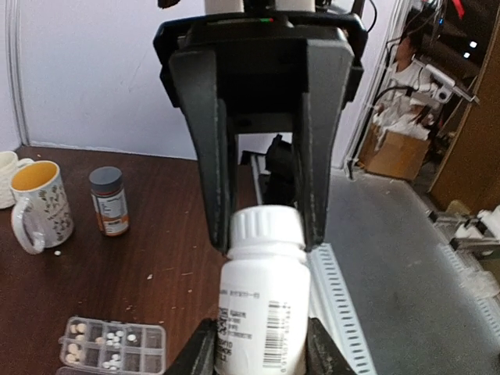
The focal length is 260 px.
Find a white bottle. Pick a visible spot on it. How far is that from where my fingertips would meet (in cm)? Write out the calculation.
Where the fingertips would meet: pixel (260, 331), depth ~ 9.3 cm
White bottle: pixel (266, 276), depth ~ 7.9 cm
Forward = object depth - fingertip depth = 7.9 - 9.3 = -1.4 cm
Right of the fingertips ~ 0.2 cm
Down from the fingertips ~ -2.8 cm
Straight-line distance = sqrt(forward**2 + right**2 + down**2) = sqrt((-1.4)**2 + 0.2**2 + (-2.8)**2) = 3.1 cm
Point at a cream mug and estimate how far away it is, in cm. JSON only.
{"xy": [42, 222], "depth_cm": 30.4}
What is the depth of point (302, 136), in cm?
9.1
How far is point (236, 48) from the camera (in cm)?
9.5
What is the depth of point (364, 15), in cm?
51.8
